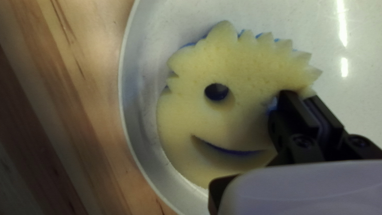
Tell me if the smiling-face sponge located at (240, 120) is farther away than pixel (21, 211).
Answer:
no
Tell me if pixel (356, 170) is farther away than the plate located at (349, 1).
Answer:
no
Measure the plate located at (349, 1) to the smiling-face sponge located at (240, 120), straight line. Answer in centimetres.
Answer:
The distance is about 11.2 centimetres.
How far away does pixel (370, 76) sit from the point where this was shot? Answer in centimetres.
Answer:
Around 19.5 centimetres.
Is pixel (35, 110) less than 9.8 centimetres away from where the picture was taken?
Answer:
no
